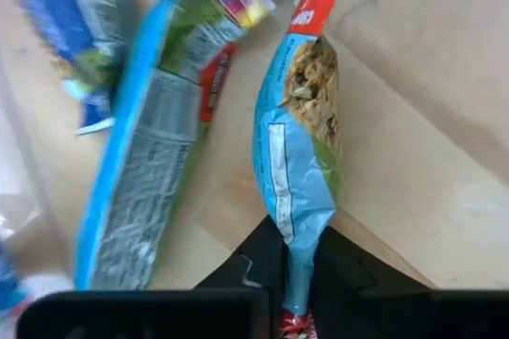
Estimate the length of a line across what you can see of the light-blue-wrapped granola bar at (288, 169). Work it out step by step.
Real span ≈ 2.1 cm
Edge pixels: (254, 169), (335, 169)
Apparent span = 335 − 254 = 81 px
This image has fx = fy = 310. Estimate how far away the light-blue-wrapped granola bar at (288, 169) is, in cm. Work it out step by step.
Distance from the camera = focal length × real span / apparent span = 310 × 2.1 / 81 = 8.0 cm
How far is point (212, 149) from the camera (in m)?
0.114
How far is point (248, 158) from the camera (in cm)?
11.3
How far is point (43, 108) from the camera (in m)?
0.118
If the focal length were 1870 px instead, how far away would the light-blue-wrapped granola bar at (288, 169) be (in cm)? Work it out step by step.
Distance from the camera = focal length × real span / apparent span = 1870 × 2.1 / 81 = 48.5 cm
